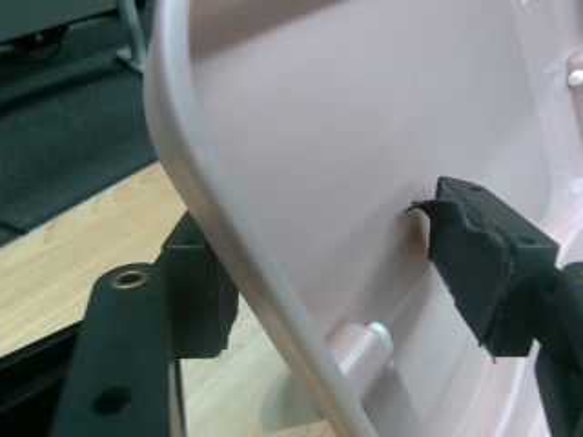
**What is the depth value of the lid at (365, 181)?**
The distance between the lens and the lid at (365, 181) is 4.3 inches.

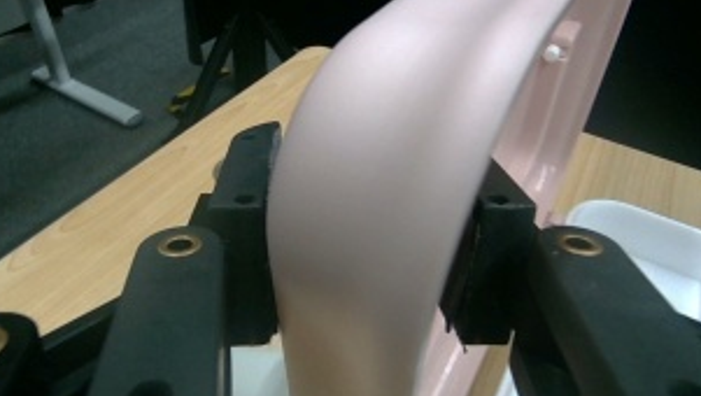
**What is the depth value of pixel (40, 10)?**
The distance between the lens and pixel (40, 10) is 57.6 inches.

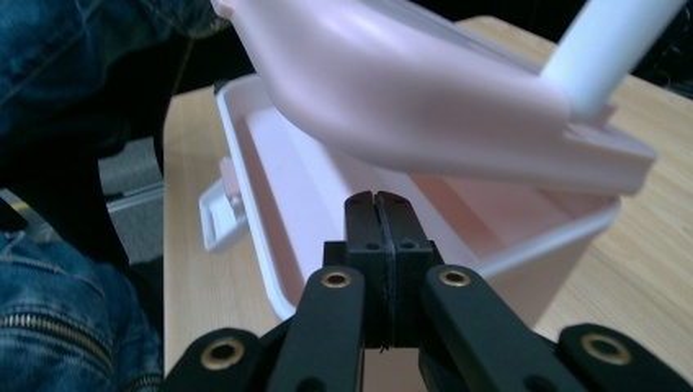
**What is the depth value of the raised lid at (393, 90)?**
The distance between the lens and the raised lid at (393, 90) is 2.8 inches.

